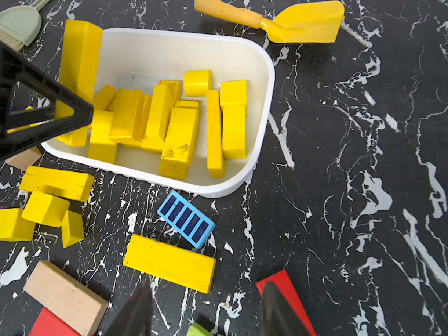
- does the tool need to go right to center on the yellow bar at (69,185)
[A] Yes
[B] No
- B
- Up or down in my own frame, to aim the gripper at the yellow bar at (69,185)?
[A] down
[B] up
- A
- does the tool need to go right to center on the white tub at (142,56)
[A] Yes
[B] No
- B
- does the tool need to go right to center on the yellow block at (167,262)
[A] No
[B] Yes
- A
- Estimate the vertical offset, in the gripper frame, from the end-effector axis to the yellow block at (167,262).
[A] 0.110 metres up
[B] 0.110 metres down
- B
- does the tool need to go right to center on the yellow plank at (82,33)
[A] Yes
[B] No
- B
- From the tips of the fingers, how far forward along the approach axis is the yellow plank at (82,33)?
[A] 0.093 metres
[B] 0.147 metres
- B
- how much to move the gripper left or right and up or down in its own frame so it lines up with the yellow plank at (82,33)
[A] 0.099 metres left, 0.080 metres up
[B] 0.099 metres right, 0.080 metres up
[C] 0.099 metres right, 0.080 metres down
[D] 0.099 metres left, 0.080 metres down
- A
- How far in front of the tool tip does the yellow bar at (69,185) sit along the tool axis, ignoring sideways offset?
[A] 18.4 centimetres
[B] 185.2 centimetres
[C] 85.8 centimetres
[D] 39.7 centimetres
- A
